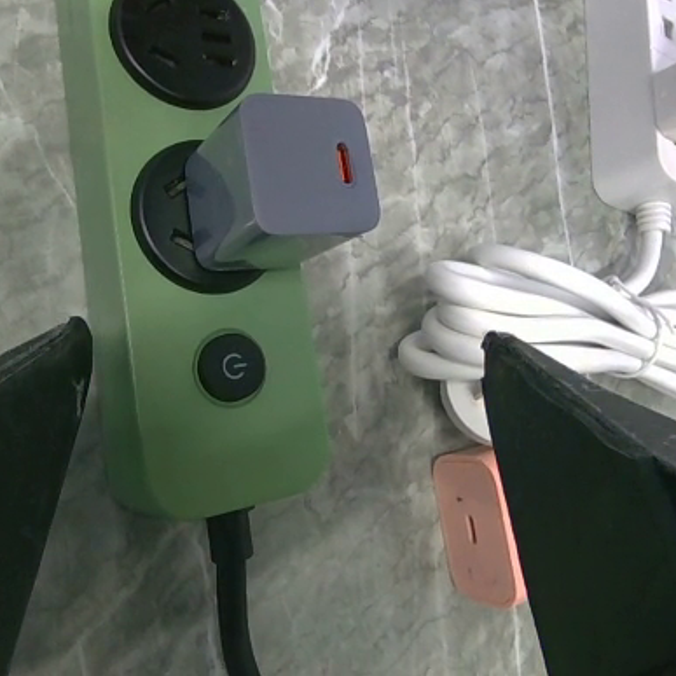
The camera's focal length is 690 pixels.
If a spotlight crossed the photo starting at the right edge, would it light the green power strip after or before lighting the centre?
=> after
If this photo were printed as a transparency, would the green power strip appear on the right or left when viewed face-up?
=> left
